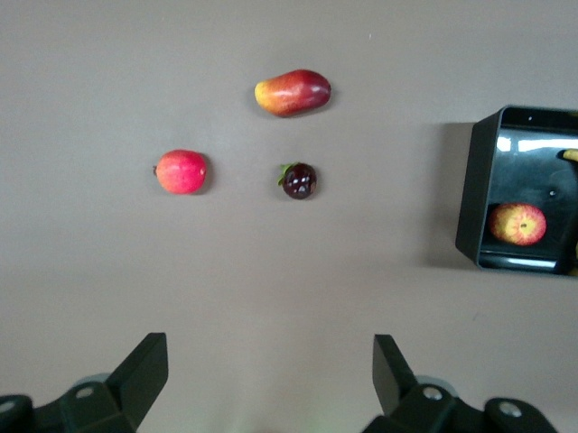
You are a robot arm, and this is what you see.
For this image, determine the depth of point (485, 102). 58.3 cm
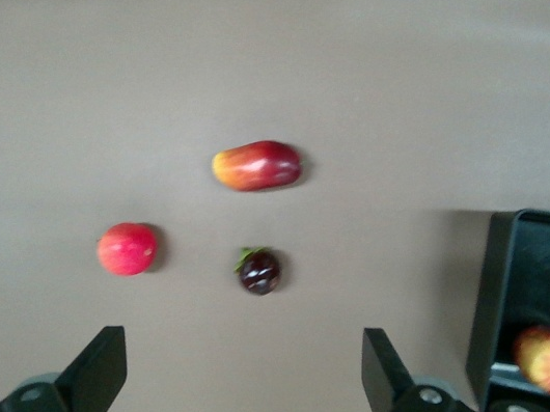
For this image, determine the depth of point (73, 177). 63.4 cm
